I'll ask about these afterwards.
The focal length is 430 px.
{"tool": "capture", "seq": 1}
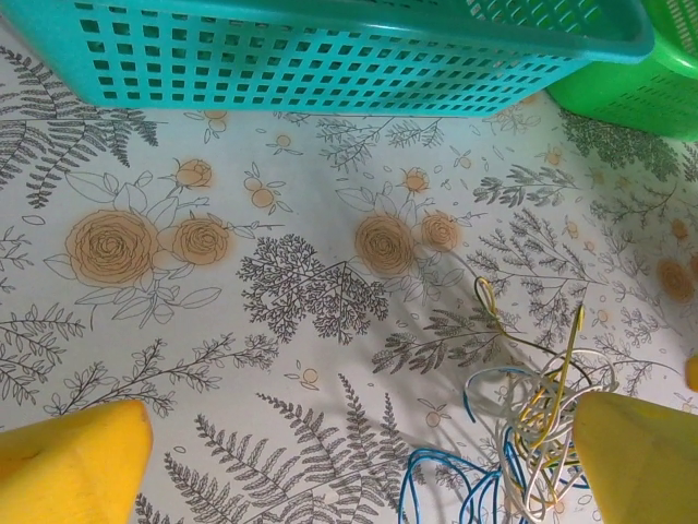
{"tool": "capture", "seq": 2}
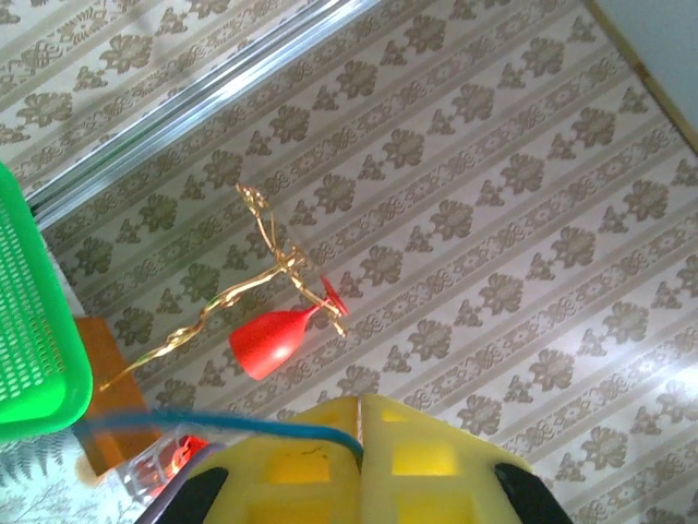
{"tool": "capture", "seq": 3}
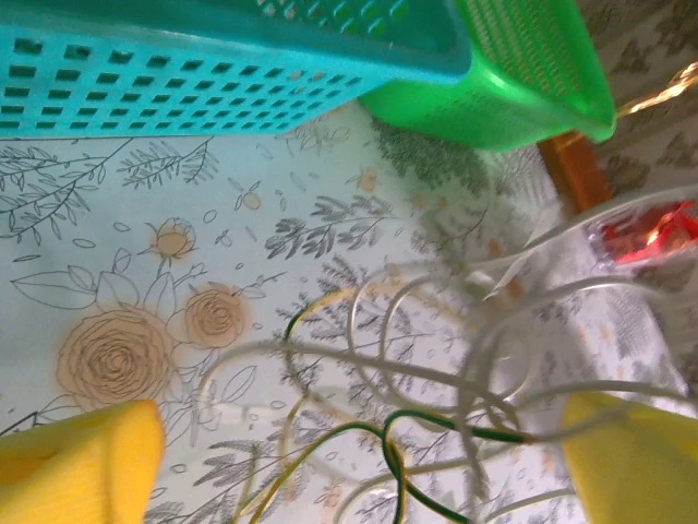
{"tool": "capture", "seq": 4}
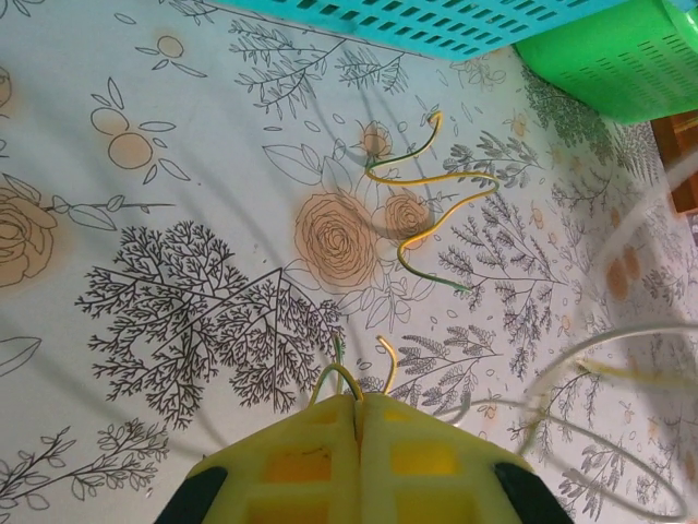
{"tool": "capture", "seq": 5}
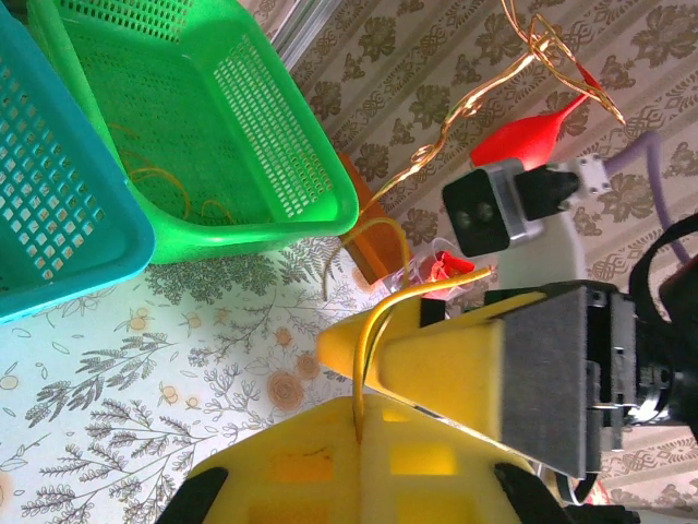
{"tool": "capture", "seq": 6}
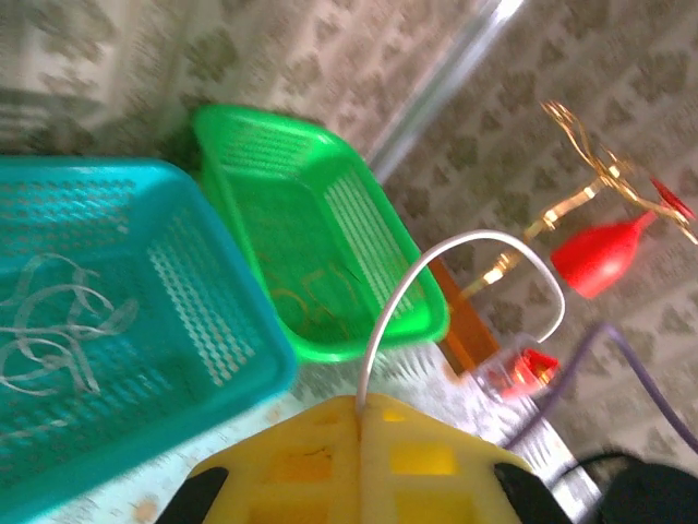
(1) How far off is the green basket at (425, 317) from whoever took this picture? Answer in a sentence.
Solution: I'd say 0.548 meters.
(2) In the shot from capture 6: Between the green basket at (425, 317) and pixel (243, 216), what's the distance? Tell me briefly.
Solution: approx 0.282 meters
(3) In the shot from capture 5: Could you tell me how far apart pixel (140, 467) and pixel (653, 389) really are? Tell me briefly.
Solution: Just about 0.307 meters.
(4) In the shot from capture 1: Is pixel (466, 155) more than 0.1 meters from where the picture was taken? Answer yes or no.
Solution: Yes
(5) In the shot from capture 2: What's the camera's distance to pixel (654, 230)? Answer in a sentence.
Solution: It's roughly 0.659 meters from the lens.
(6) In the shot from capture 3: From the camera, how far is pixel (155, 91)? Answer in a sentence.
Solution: It's roughly 0.144 meters from the lens.
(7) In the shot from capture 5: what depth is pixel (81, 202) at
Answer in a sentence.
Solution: Its depth is about 0.270 meters.
